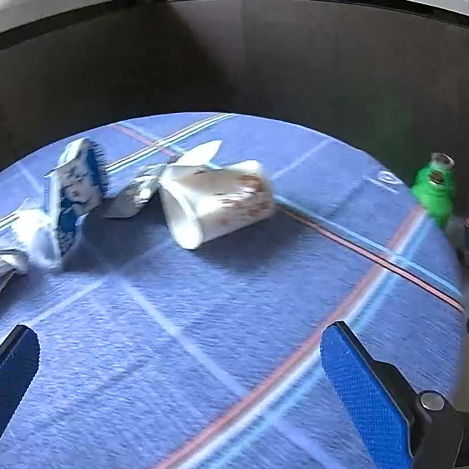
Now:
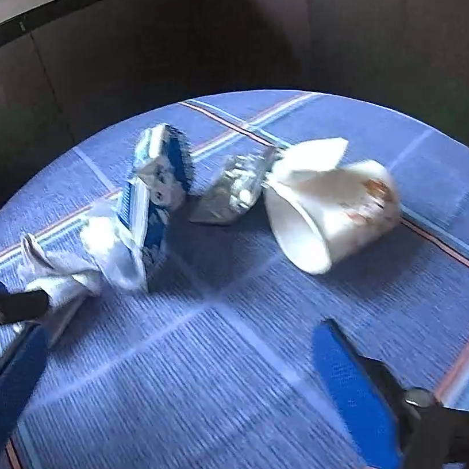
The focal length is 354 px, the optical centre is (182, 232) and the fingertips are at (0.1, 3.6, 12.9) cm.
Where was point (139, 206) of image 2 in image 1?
[53, 194]
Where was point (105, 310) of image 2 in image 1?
[29, 284]
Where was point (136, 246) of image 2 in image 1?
[51, 228]
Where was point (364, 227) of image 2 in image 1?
[234, 209]
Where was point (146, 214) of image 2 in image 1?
[59, 202]
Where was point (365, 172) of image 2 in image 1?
[243, 169]
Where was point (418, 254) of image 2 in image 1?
[297, 237]
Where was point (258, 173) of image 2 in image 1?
[158, 175]
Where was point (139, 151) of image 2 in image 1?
[61, 158]
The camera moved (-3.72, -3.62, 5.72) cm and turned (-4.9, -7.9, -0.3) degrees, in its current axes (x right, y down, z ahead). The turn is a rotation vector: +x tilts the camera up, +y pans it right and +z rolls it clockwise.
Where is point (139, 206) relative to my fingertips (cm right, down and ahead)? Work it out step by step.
Same point in image 1: (53, 194)
Lens distortion: small
Without the rotation = (53, 194) rotated by (4.9, 7.9, 0.3) degrees = (105, 165)
Parallax in y = 165 - 206 = -41 px
Pixels from centre = 165 - 232 = -67 px
Depth = (focal length * move down - pixels from centre * move ahead) / parallax = (354 * (-3.62) - (-67) * 5.72) / (-41) = (-1281.48 - (-383.24)) / (-41) = -898.24 / (-41) = 21.9 cm
Right of the camera = (x - centre x) * depth / focal length = (139 - 182) * 21.9 / 354 = -2.7 cm
Down from the camera = (y - centre y) * depth / focal length = (206 - 232) * 21.9 / 354 = -1.6 cm
From the fingertips = (right, down, depth) - fingertips = (-2.7, -1.6, 21.9) - (0.1, 3.6, 12.9) = (-2.8, -5.2, 9.0) cm
Between the fingers? no
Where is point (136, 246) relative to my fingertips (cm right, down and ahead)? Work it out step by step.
Same point in image 1: (51, 228)
Lens distortion: small
Without the rotation = (51, 228) rotated by (4.9, 7.9, 0.3) degrees = (104, 198)
Parallax in y = 198 - 246 = -48 px
Pixels from centre = 198 - 232 = -34 px
Depth = (focal length * move down - pixels from centre * move ahead) / parallax = (354 * (-3.62) - (-34) * 5.72) / (-48) = (-1281.48 - (-194.48)) / (-48) = -1087 / (-48) = 22.6 cm
Right of the camera = (x - centre x) * depth / focal length = (136 - 182) * 22.6 / 354 = -2.9 cm
Down from the camera = (y - centre y) * depth / focal length = (246 - 232) * 22.6 / 354 = 0.9 cm
From the fingertips = (right, down, depth) - fingertips = (-2.9, 0.9, 22.6) - (0.1, 3.6, 12.9) = (-3.0, -2.7, 9.7) cm
Between the fingers? no
